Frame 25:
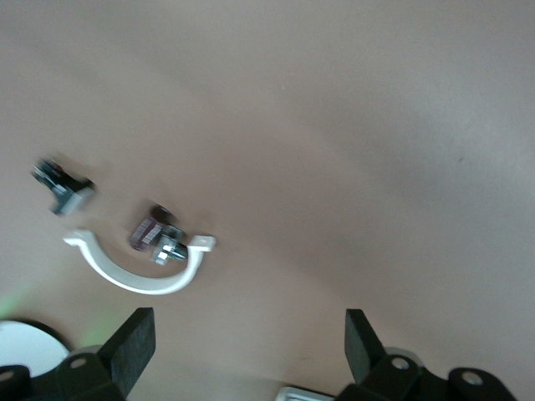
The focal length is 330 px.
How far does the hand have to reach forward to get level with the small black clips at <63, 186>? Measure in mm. 233 mm or so.
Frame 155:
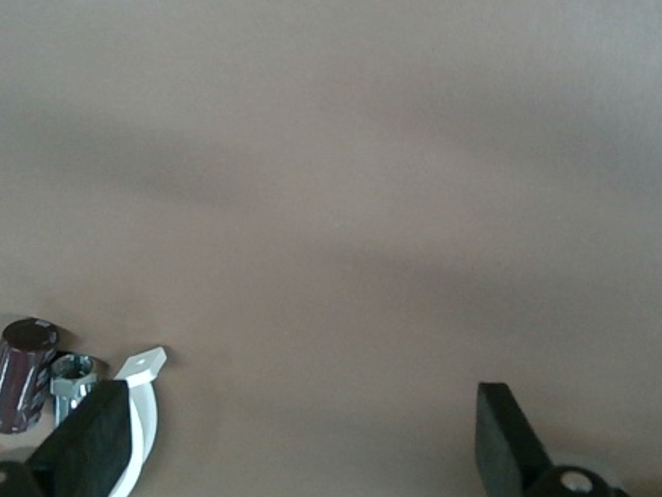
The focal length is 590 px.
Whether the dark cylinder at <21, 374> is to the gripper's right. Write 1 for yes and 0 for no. 0
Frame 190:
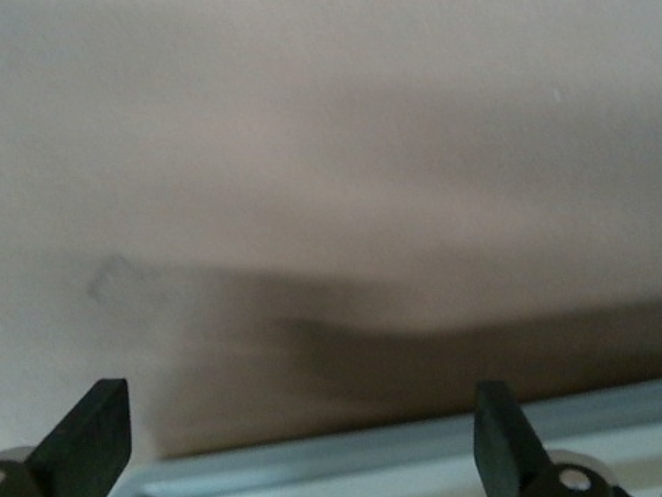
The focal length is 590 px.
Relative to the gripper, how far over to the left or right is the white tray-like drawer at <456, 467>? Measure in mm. From here, 51 mm right.
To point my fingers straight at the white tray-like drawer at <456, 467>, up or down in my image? Down from the camera's view.
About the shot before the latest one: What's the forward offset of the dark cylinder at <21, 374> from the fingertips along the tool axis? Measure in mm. About 155 mm along the axis.
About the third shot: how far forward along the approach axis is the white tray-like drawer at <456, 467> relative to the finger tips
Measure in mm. Roughly 37 mm ahead of the tips.
